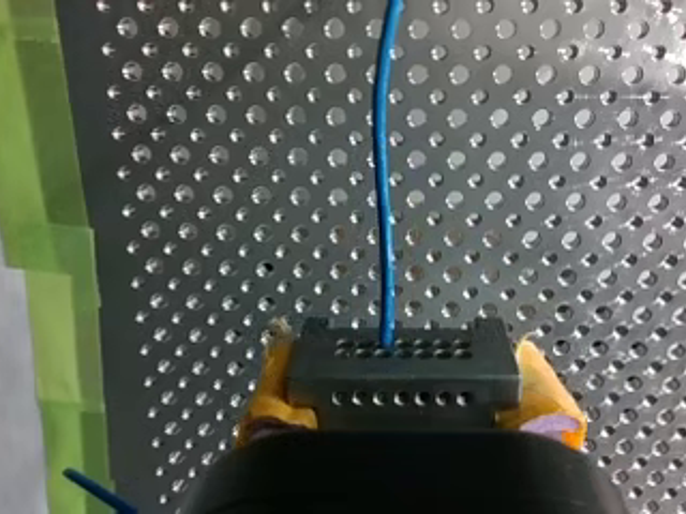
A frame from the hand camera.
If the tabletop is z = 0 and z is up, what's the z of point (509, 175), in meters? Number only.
0.000
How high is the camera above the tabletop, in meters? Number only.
0.324
